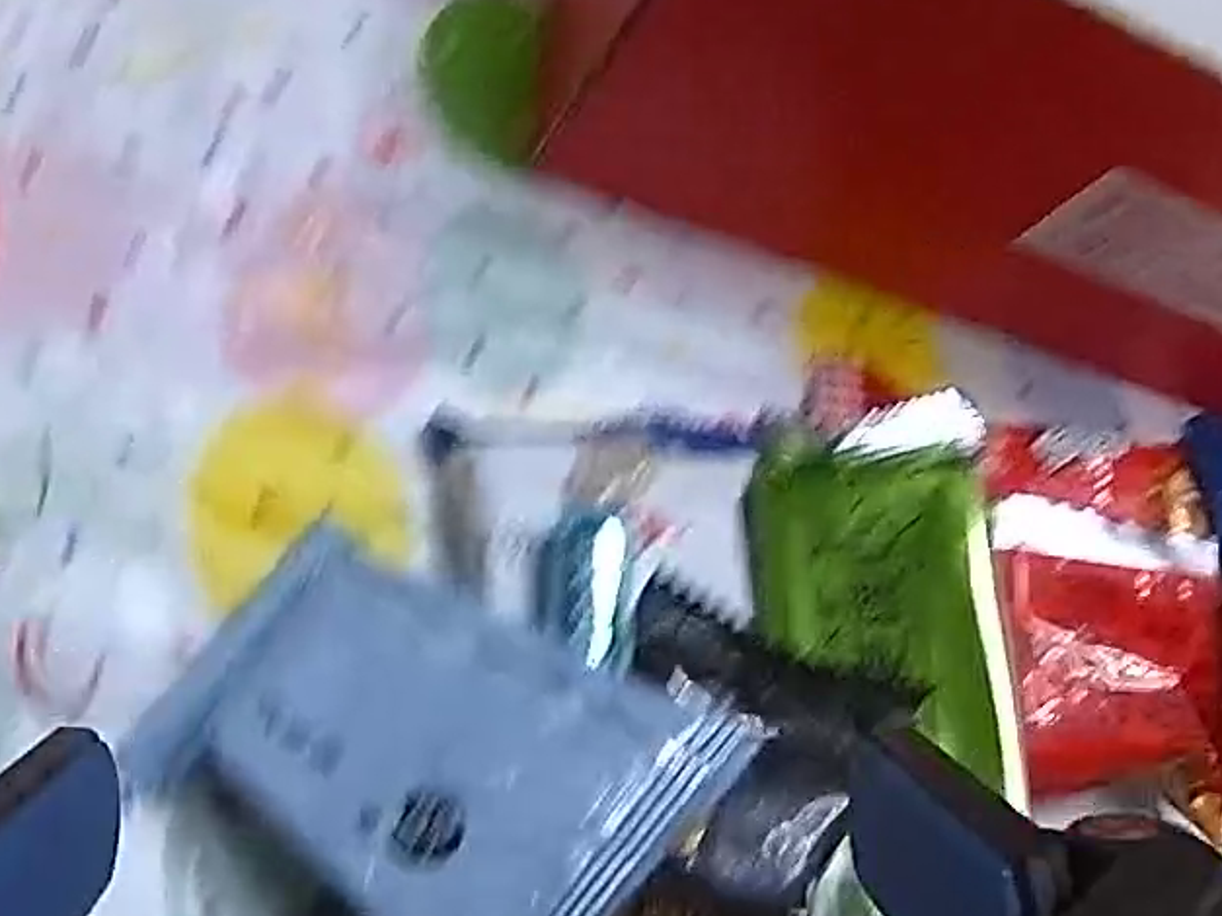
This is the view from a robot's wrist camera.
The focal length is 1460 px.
Prompt: A lid slides in horizontally and hides the blue-grey sachet seen at (447, 764) only after hiding the green packet seen at (866, 570). From which side of the image does it enter: right or left?
[A] right
[B] left
Response: A

Prompt: If this photo were placed immediately to the left of another photo, would the green packet seen at (866, 570) be closer to the join than to this photo's outer edge?
[A] yes
[B] no
Response: A

Prompt: With scissors working up from the picture's bottom, which of the blue-grey sachet seen at (447, 764) or the green packet seen at (866, 570) do they reach first?
[A] the blue-grey sachet
[B] the green packet
Response: A

Prompt: Cutting away the image from the bottom up, is the blue-grey sachet seen at (447, 764) gone before the green packet seen at (866, 570)?
[A] no
[B] yes
Response: B

